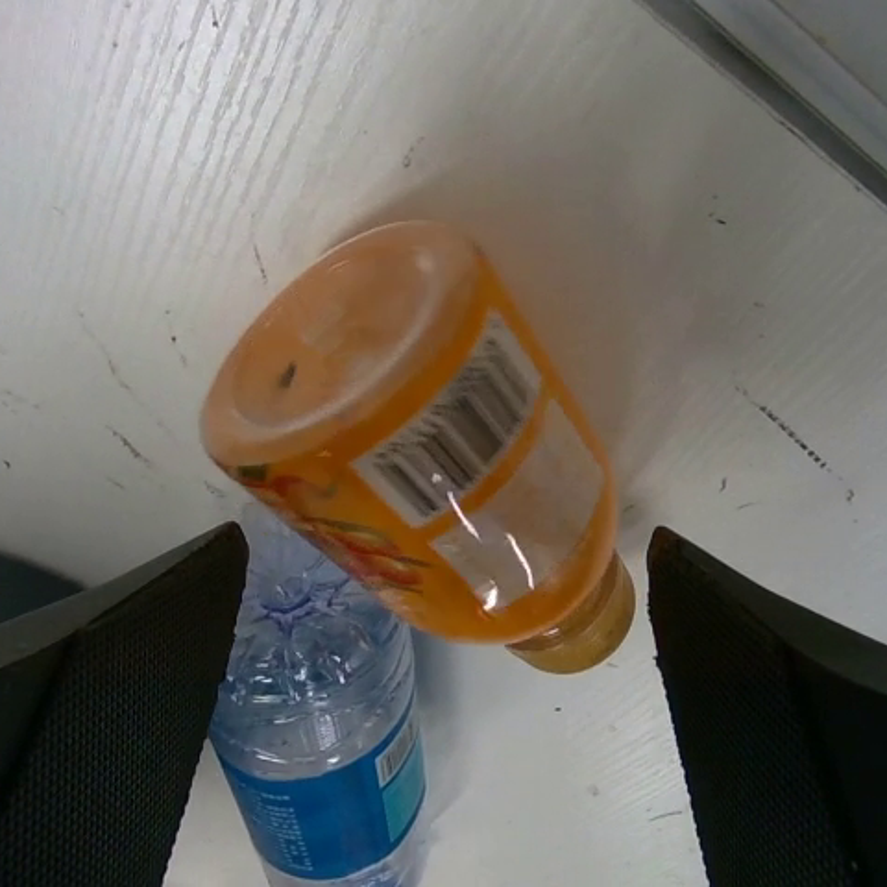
Please find the distance between the bottle at (390, 405) and the gripper's fingertips. (Unit: millimetres)
around 35 millimeters
